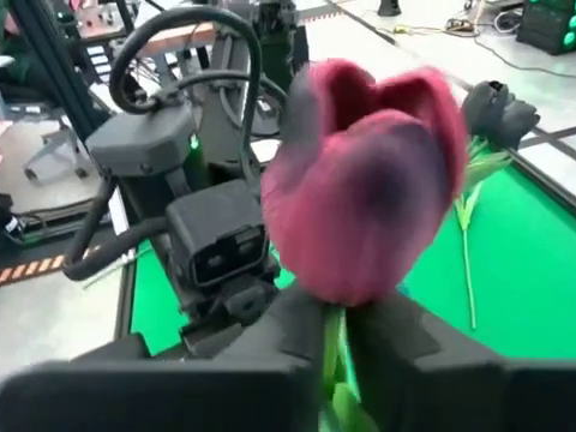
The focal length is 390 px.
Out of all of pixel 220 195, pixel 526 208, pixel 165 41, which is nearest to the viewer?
pixel 220 195

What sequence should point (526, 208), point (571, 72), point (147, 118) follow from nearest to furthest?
point (147, 118), point (526, 208), point (571, 72)

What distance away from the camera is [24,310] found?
1.778 meters

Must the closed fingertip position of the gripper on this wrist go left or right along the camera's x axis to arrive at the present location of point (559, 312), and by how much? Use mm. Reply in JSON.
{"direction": "right", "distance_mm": 344}

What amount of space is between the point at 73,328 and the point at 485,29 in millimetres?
4010

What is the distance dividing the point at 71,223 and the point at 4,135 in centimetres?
325.5

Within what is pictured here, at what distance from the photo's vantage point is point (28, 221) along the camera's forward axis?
0.788 meters

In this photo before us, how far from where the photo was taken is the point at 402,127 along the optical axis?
74mm

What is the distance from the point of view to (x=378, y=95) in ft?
0.281

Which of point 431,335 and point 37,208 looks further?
point 37,208

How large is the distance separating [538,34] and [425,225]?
389.0 centimetres

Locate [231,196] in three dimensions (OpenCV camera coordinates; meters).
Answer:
(-0.031, -0.011, 0.217)

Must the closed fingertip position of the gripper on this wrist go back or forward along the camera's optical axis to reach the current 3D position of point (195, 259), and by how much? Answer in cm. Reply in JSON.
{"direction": "forward", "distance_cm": 9.4}

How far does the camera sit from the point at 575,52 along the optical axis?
2.959m

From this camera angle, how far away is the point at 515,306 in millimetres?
514

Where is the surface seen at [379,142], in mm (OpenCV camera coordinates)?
(17, -14, 73)

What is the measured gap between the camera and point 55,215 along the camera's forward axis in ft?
2.642

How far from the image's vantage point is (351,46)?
372.8 centimetres

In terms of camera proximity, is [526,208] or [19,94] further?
[19,94]

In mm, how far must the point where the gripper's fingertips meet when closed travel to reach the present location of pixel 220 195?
123

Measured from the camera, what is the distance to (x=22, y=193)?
2.543m

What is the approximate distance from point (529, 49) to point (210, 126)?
3.667 m

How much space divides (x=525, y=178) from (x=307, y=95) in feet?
2.493

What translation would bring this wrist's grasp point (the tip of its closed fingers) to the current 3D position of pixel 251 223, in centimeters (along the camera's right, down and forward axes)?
(-3.3, -1.4, 9.9)

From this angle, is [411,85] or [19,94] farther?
[19,94]

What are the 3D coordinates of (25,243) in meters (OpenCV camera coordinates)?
(-0.505, 0.052, 0.757)

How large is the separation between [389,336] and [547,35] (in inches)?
151.35
